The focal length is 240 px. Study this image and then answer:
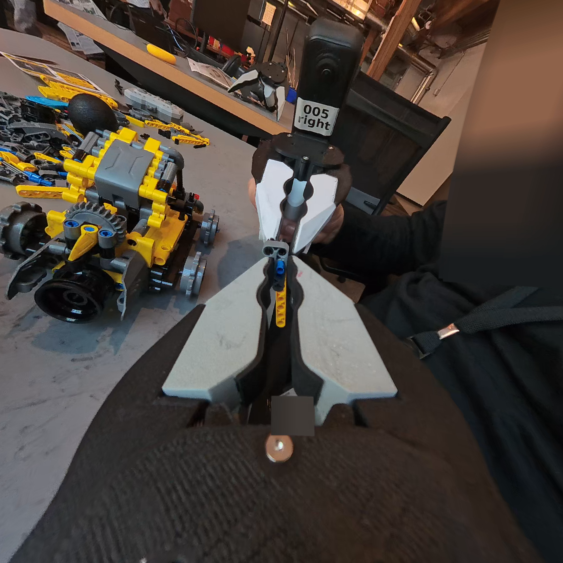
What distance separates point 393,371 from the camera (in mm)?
69

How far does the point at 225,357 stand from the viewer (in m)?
0.07

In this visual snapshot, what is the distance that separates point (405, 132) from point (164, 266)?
3.672 feet

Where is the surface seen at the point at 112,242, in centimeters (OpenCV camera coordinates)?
(-9.6, -2.2, 13.4)

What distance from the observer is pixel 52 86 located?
36.4 cm

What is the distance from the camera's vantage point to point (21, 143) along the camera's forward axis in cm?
25.5

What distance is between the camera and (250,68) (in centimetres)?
67.3

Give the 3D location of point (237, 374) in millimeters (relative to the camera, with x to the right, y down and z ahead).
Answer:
(-13, 27, 68)

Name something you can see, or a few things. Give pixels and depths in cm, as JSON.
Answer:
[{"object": "grey bench", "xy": [61, 396], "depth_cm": 12.3}, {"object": "half-built yellow-and-grey plastic brick vehicle", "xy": [127, 195], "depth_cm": 15.3}]

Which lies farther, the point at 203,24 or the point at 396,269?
the point at 203,24

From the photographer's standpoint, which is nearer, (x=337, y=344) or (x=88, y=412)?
(x=337, y=344)

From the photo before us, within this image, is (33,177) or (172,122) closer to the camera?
(33,177)

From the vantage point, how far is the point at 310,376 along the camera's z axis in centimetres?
6.9

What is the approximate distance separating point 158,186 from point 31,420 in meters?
0.14

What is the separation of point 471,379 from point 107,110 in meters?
0.49

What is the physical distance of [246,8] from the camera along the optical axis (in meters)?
1.25

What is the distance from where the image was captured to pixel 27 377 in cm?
12.3

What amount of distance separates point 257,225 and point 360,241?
16.0 cm
